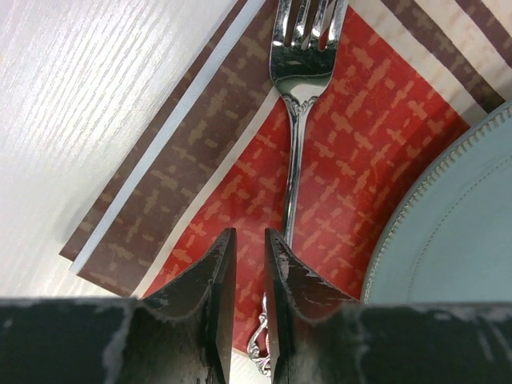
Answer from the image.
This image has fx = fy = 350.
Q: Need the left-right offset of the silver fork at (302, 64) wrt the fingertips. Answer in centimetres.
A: right: 2.1 cm
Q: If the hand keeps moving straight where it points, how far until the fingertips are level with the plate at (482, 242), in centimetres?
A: 1.0 cm
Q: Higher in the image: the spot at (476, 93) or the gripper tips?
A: the spot at (476, 93)
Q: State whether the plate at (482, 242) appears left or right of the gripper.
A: right
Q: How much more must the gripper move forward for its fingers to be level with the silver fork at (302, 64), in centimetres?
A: 4.3 cm
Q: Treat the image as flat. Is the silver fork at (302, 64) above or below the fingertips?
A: above
